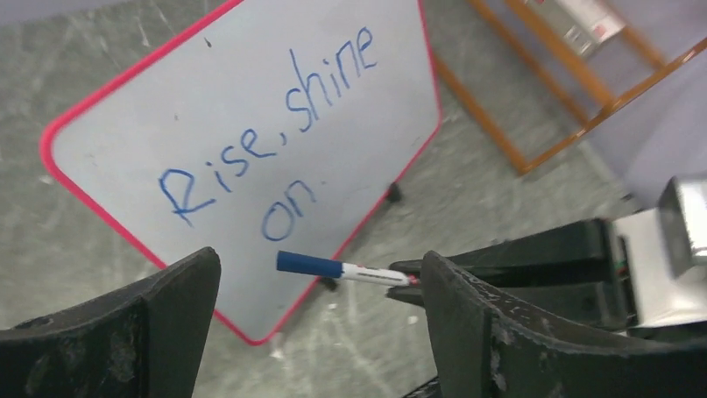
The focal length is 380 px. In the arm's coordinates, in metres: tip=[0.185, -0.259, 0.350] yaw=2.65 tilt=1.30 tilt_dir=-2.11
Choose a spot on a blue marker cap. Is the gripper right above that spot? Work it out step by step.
Blue marker cap: at (298, 263)
Spot straight below the gripper: (274, 336)
Error right in the picture ≈ -0.001 m
Error up in the picture ≈ 0.019 m
Picture right, in the arm's axes = (cos(yaw), sin(yaw)) = (cos(2.65), sin(2.65)) = (-0.882, 0.472)
Picture up, in the arm's axes = (-sin(yaw), cos(yaw)) = (-0.472, -0.882)
Move = error right × picture right + error up × picture up = -0.001 × (-0.882, 0.472) + 0.019 × (-0.472, -0.882) = (-0.008, -0.017) m
Goal = tip + move = (0.185, -0.259) + (-0.008, -0.017) = (0.177, -0.276) m
Length of the move = √((-0.008)² + (-0.017)²) = 0.019 m
Lined up (within 0.02 m)? 0.019 < 0.02, so yes
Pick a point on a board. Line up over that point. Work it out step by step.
Board: at (241, 146)
Spot straight below the gripper: (274, 336)
Error right in the picture ≈ -0.050 m
Error up in the picture ≈ 0.141 m
Picture right, in the arm's axes = (cos(yaw), sin(yaw)) = (cos(2.65), sin(2.65)) = (-0.882, 0.472)
Picture up, in the arm's axes = (-sin(yaw), cos(yaw)) = (-0.472, -0.882)
Move = error right × picture right + error up × picture up = -0.050 × (-0.882, 0.472) + 0.141 × (-0.472, -0.882) = (-0.022, -0.148) m
Goal = tip + move = (0.185, -0.259) + (-0.022, -0.148) = (0.163, -0.407) m
Length of the move = √((-0.022)² + (-0.148)²) = 0.150 m
Lined up to begin with (within 0.02 m)? 0.150 ≥ 0.02, so no
